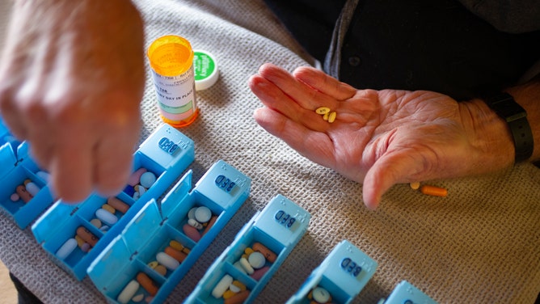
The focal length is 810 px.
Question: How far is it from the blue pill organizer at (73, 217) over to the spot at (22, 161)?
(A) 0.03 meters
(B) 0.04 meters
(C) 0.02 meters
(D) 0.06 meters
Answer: (D)

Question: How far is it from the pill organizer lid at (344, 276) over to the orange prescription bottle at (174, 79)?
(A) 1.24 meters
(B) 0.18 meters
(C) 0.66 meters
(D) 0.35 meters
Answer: (B)

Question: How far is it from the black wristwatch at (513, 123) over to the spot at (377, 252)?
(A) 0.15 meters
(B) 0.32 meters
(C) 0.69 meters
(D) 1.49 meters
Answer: (A)

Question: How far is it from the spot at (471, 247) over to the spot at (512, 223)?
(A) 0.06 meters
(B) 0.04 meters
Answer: (B)

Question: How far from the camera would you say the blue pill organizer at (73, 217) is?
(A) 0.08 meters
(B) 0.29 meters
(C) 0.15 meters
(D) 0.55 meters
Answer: (D)

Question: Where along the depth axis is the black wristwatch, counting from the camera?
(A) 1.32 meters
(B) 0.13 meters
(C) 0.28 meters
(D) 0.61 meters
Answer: (D)

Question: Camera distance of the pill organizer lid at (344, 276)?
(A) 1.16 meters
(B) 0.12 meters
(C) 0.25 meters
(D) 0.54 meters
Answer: (D)

